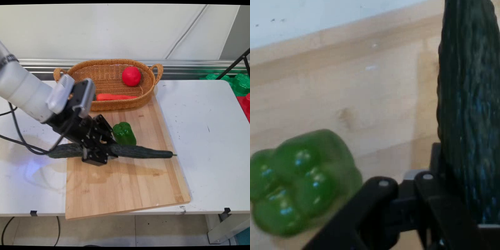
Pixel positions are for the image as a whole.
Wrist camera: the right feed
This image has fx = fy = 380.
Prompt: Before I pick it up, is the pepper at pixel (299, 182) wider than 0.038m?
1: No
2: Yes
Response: 2

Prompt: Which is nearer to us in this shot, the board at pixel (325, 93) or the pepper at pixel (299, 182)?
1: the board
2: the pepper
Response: 2

